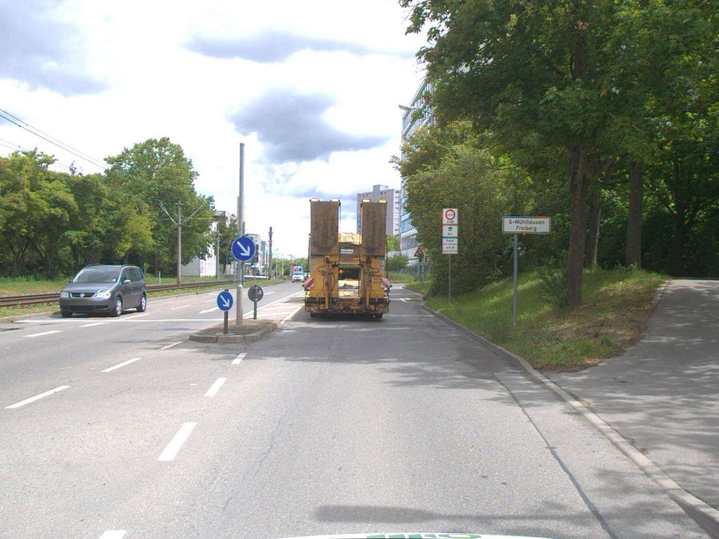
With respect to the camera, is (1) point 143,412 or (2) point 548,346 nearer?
(1) point 143,412

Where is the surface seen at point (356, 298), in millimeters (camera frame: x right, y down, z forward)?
(-98, 807, 21372)

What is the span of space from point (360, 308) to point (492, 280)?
12.4 m

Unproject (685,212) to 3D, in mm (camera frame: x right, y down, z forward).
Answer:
(15504, -2585, 34010)

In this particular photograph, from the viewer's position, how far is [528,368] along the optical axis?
11.4 metres

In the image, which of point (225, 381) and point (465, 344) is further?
point (465, 344)

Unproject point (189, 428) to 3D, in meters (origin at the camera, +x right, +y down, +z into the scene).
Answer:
(-1.65, 1.47, 7.11)

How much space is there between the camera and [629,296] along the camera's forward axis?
632 inches

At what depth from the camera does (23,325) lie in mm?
18065

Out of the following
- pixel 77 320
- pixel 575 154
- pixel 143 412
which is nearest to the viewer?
pixel 143 412

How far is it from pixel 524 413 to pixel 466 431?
3.49ft

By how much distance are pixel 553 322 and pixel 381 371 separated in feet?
19.1

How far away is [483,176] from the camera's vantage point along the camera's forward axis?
3192 centimetres

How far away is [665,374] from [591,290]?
26.8 ft

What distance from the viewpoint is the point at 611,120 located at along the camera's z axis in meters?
13.4

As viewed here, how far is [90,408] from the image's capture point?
8015 millimetres

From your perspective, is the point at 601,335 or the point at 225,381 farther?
the point at 601,335

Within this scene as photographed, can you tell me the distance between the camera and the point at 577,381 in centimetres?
1005

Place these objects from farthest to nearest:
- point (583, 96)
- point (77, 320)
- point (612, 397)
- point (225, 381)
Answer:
point (77, 320) → point (583, 96) → point (225, 381) → point (612, 397)

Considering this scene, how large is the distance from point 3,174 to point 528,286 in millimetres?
32362

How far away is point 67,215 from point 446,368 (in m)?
44.7

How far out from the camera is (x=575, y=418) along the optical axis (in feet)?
24.6

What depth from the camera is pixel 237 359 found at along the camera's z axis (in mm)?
12162
